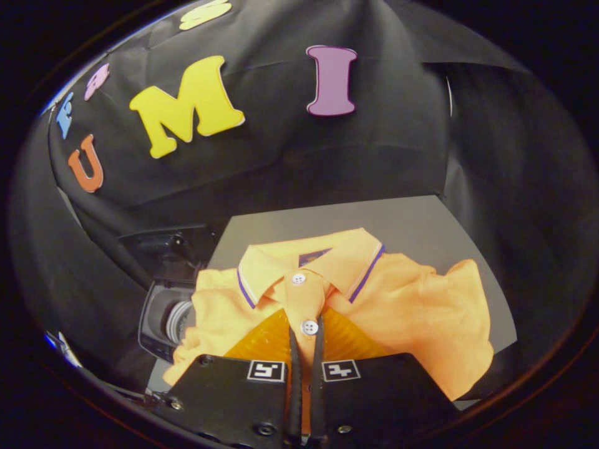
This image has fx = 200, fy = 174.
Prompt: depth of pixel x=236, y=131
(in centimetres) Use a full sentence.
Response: From the viewpoint of this photo, pixel x=236, y=131 is 52.1 cm away.

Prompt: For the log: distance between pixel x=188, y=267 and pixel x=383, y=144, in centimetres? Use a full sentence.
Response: Pixel x=188, y=267 and pixel x=383, y=144 sit about 67.9 cm from each other.

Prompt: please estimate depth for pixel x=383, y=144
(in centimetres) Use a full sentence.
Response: From where the picture was taken, pixel x=383, y=144 is about 53.2 cm away.

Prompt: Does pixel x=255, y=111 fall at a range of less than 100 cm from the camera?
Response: Yes.

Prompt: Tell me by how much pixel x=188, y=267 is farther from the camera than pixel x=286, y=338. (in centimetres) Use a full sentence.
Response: Depth-wise, pixel x=188, y=267 exceeds pixel x=286, y=338 by 35.2 cm.

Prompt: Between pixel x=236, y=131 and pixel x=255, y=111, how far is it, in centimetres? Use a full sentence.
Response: In the real scene, pixel x=255, y=111 and pixel x=236, y=131 are separated by 9.0 cm, point to point.

